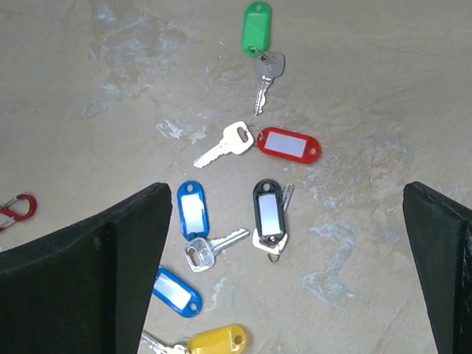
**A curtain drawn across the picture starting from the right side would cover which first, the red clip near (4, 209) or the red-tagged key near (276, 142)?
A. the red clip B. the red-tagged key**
B.

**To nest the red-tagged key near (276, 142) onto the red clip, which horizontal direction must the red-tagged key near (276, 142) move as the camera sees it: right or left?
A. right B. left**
B.

